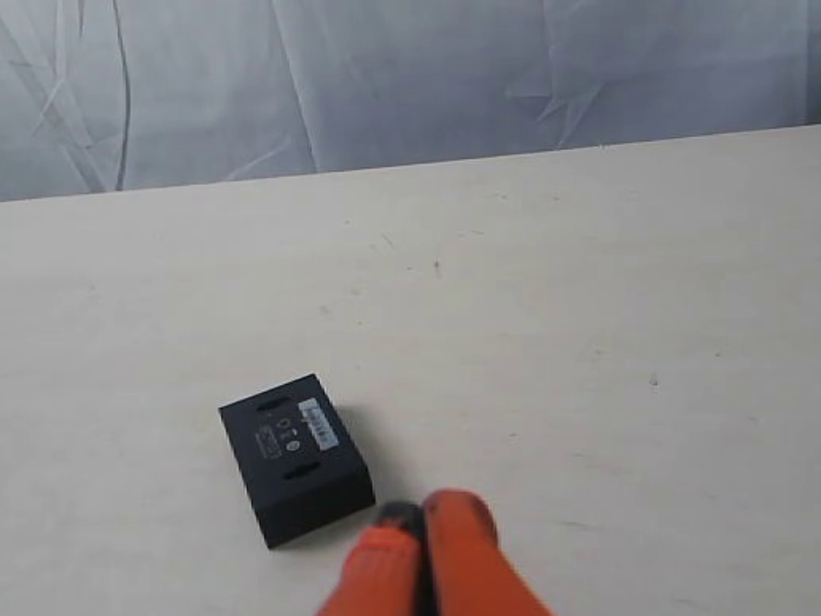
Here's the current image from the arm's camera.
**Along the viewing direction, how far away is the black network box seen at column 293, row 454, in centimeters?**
36.8 cm or so.

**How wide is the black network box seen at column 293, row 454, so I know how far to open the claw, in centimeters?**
My estimate is 5.3 cm.

